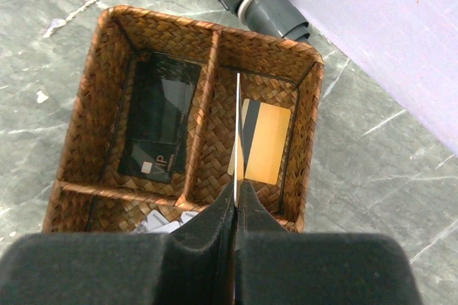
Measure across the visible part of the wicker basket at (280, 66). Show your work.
Physical span ≈ 18.7 cm
Edges: (174, 218), (199, 21)
Span in pixels = √((199 - 174)² + (218 - 21)²) = 199 px
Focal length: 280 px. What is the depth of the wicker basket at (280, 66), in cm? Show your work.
Distance from the camera = focal length · physical span / span in pixels = 280 · 18.7 / 199 = 26.3 cm
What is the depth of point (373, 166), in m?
0.319
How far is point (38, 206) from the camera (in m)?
0.267
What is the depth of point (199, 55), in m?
0.293
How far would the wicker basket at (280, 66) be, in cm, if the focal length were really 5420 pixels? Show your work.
Distance from the camera = focal length · physical span / span in pixels = 5420 · 18.7 / 199 = 509.3 cm
